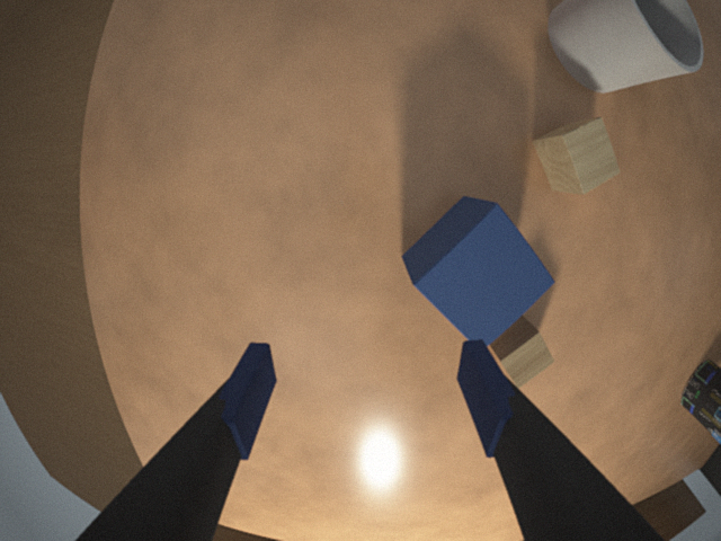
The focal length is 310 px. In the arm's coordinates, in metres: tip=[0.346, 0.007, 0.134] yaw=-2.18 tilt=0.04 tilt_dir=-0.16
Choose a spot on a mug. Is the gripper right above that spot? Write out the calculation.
Mug: pixel (611, 55)
Spot straight below the gripper: (368, 263)
Gap right in the image ~ 0.139 m
Gap up in the image ~ 0.131 m
Image right, in the arm's axes = (cos(yaw), sin(yaw)) = (cos(-2.18), sin(-2.18)) = (-0.572, -0.820)
Image up, in the arm's axes = (-sin(yaw), cos(yaw)) = (0.820, -0.572)
Move = gap right * image right + gap up * image up = 0.139 * (-0.572, -0.820) + 0.131 * (0.820, -0.572) = (0.028, -0.189) m
Target = tip + move = (0.346, 0.007) + (0.028, -0.189) = (0.374, -0.182) m
Distance to move = sqrt(0.028**2 + (-0.189)**2) = 0.191 m
Lined up (within 0.02 m)? 0.191 >= 0.02, so no
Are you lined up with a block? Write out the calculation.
Block: pixel (477, 269)
Spot straight below the gripper: (368, 263)
Gap right in the image ~ 0.049 m
Gap up in the image ~ 0.010 m
Image right, in the arm's axes = (cos(yaw), sin(yaw)) = (cos(-2.18), sin(-2.18)) = (-0.572, -0.820)
Image up, in the arm's axes = (-sin(yaw), cos(yaw)) = (0.820, -0.572)
Move = gap right * image right + gap up * image up = 0.049 * (-0.572, -0.820) + 0.010 * (0.820, -0.572) = (-0.020, -0.046) m
Target = tip + move = (0.346, 0.007) + (-0.020, -0.046) = (0.326, -0.039) m
Distance to move = sqrt((-0.020)**2 + (-0.046)**2) = 0.050 m
Lined up (within 0.02 m)? 0.050 >= 0.02, so no
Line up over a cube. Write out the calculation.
Cube: pixel (522, 352)
Spot straight below the gripper: (368, 263)
Gap right in the image ~ 0.095 m
Gap up in the image ~ -0.050 m
Image right, in the arm's axes = (cos(yaw), sin(yaw)) = (cos(-2.18), sin(-2.18)) = (-0.572, -0.820)
Image up, in the arm's axes = (-sin(yaw), cos(yaw)) = (0.820, -0.572)
Move = gap right * image right + gap up * image up = 0.095 * (-0.572, -0.820) + (-0.050) * (0.820, -0.572) = (-0.095, -0.049) m
Target = tip + move = (0.346, 0.007) + (-0.095, -0.049) = (0.251, -0.042) m
Distance to move = sqrt((-0.095)**2 + (-0.049)**2) = 0.107 m
Lined up before moving (within 0.02 m)? 0.107 >= 0.02, so no
